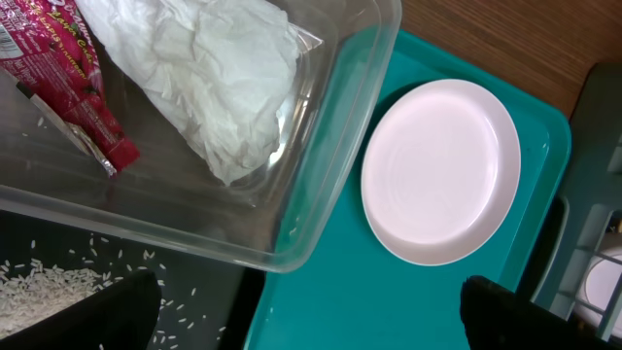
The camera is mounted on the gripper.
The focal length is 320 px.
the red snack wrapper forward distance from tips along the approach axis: 5.3 inches
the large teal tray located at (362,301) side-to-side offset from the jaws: 2.1 inches right
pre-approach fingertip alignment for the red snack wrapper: 6.4 inches left, then 2.1 inches up
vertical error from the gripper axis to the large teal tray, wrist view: 7.7 inches down
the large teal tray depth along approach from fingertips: 6.7 inches
